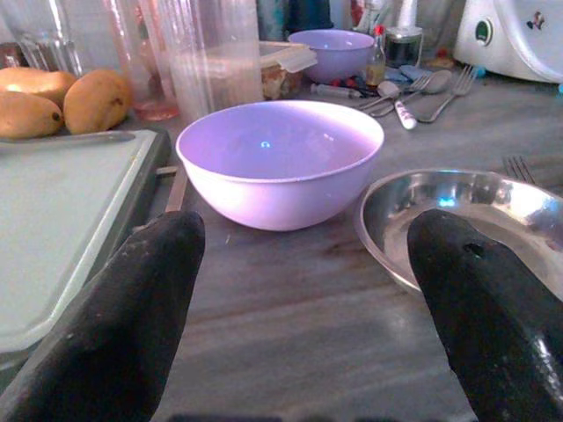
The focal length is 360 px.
Estimate the distance between the camera and pixel x=79, y=258. Report lengths in meters. Roughly is fine. 0.21 m
Depth estimate for pixel x=535, y=78, please. Report lengths in meters. Roughly is fine. 0.49 m
Let me know the depth of pixel x=311, y=240. Report lengths in meters. Roughly is fine. 0.24 m
Does pixel x=506, y=40 lie farther from the camera than pixel x=277, y=139? yes
What depth does the camera see pixel x=385, y=239 at? Report lengths in meters. Roughly is fine. 0.22 m
Now find how far pixel x=79, y=258 is from pixel x=506, y=40. Report lengths in meters. Roughly is fine. 0.58 m
Depth to pixel x=213, y=187, please. Report lengths in meters. Roughly is fine. 0.21 m
Pixel x=385, y=239 is how far from pixel x=311, y=240? Report lengths in meters. Roughly is fine. 0.05 m
